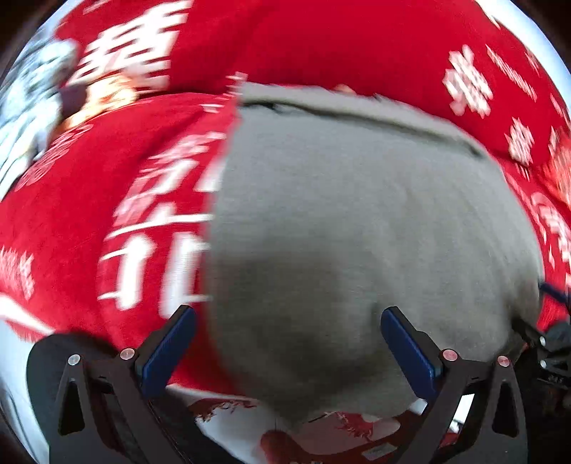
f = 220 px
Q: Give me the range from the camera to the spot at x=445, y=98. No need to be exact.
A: about 35 centimetres
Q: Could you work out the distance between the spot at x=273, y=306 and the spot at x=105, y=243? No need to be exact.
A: about 17 centimetres
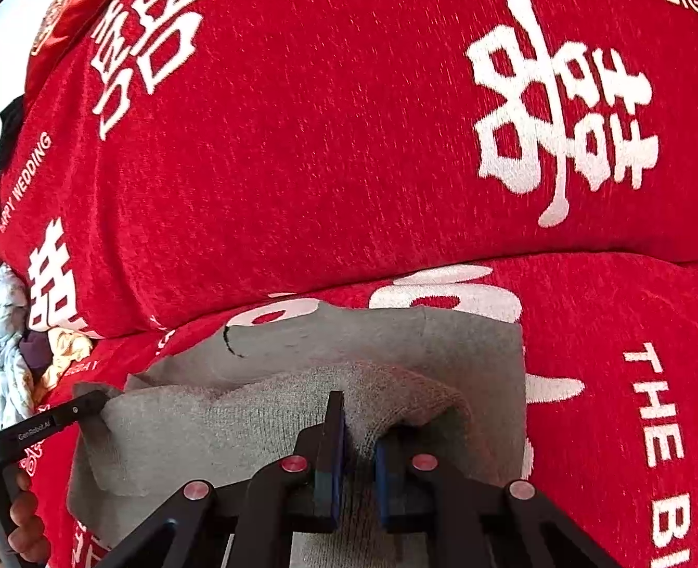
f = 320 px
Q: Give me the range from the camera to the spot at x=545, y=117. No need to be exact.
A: about 19 centimetres
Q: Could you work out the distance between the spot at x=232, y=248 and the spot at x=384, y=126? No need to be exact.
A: about 19 centimetres
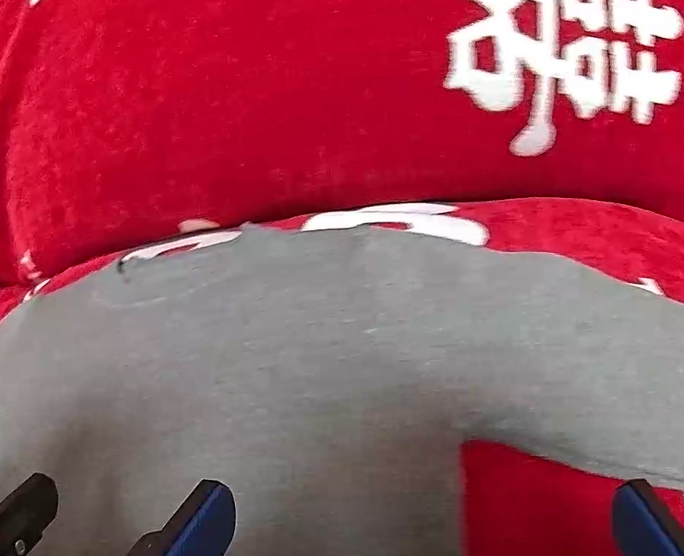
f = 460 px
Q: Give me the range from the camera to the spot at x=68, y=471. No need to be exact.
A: about 20 centimetres
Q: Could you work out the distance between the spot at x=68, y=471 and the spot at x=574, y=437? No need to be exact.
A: about 26 centimetres
